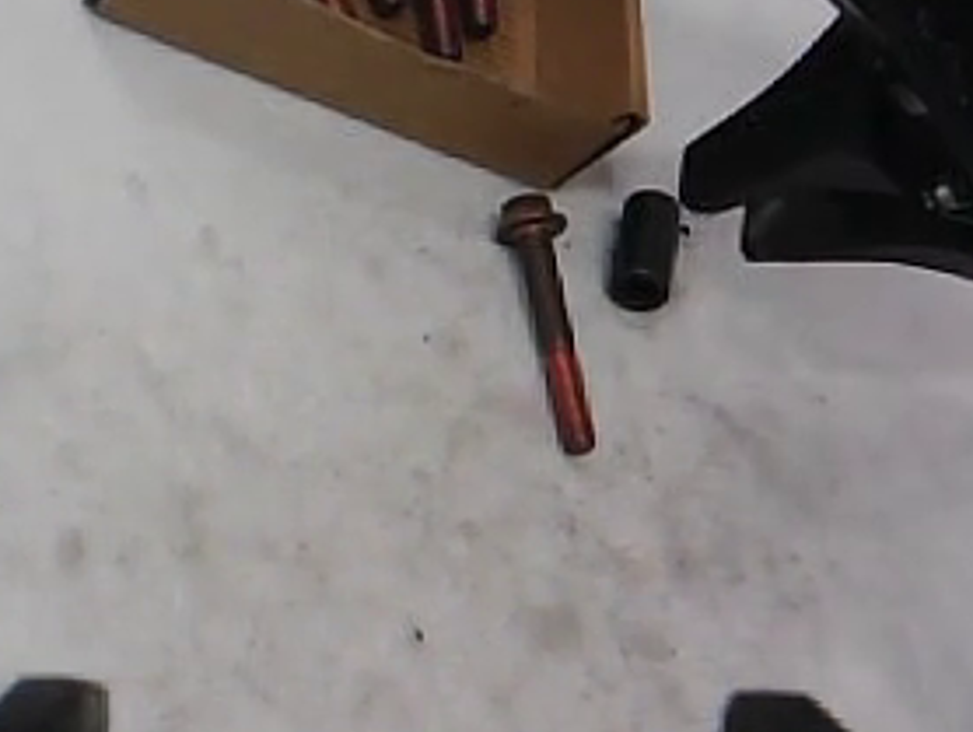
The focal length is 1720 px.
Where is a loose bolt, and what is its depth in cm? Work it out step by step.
Pixel: (551, 316)
Endpoints: (524, 193), (562, 450)
Size in pixels = √((562 − 524)² + (450 − 193)²) = 260 px
Real size ≈ 7.2 cm
Depth = focal length × real size / size in pixels = 1720 × 7.2 / 260 = 47.6 cm
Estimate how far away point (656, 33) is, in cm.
57.1
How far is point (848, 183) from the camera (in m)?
0.443
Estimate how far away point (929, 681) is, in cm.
49.4
